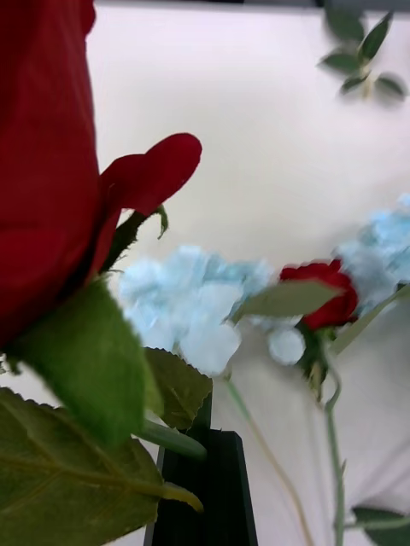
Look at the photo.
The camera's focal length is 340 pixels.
Quick one: depth of the spot at x=192, y=207 (mm)? Answer in a sentence. Relative to the camera, the spot at x=192, y=207 sits at a depth of 352 millimetres.
Quick one: depth of the spot at x=285, y=50 (mm)? Answer in a sentence. Relative to the camera, the spot at x=285, y=50 sits at a depth of 412 millimetres.
Quick one: depth of the spot at x=142, y=75 (mm)? Answer in a sentence. Relative to the camera, the spot at x=142, y=75 sits at a depth of 365 millimetres.
Quick one: depth of the spot at x=394, y=31 (mm)? Answer in a sentence. Relative to the camera, the spot at x=394, y=31 sits at a depth of 456 millimetres.
Quick one: depth of the spot at x=233, y=124 (mm)? Answer in a sentence. Relative to the camera, the spot at x=233, y=124 sits at a depth of 379 millimetres.
Quick one: depth of the spot at x=395, y=417 (mm)? Answer in a sentence. Relative to the camera, the spot at x=395, y=417 sits at a depth of 361 millimetres.
